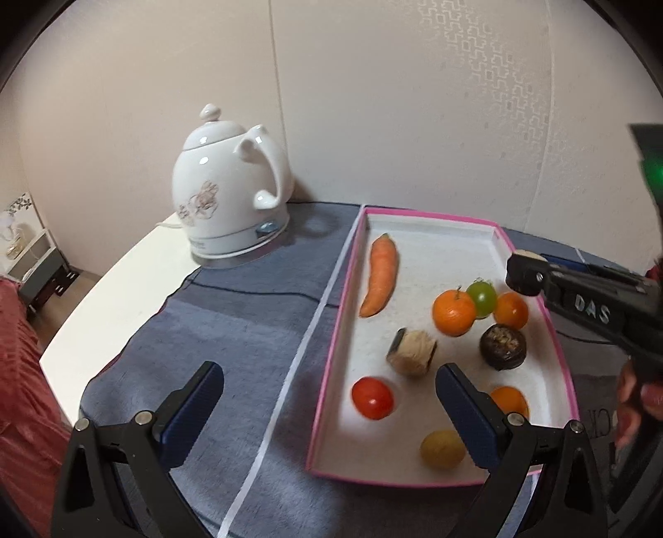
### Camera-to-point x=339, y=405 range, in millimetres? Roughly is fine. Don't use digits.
one hundred sixty-six millimetres

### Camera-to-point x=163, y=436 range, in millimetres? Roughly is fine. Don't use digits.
fifty-five millimetres

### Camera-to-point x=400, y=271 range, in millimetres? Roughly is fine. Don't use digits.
two hundred sixty-six millimetres

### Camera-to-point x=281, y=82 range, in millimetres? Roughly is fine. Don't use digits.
two hundred seventy-eight millimetres

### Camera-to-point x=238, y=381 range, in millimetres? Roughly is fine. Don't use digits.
one hundred eighty-five millimetres

